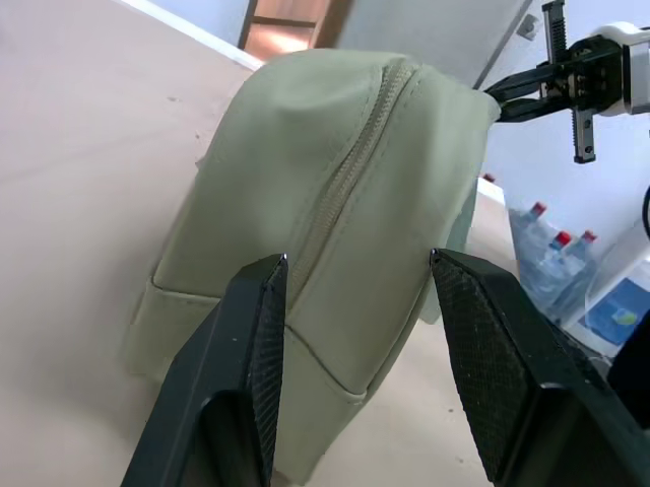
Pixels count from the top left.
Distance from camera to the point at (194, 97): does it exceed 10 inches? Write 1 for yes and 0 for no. 1
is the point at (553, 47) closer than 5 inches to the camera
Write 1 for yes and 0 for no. 0
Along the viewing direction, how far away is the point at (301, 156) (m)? 0.116
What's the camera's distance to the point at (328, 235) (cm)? 11.2
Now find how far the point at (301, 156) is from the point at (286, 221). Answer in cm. 1.9
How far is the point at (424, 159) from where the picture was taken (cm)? 11.0
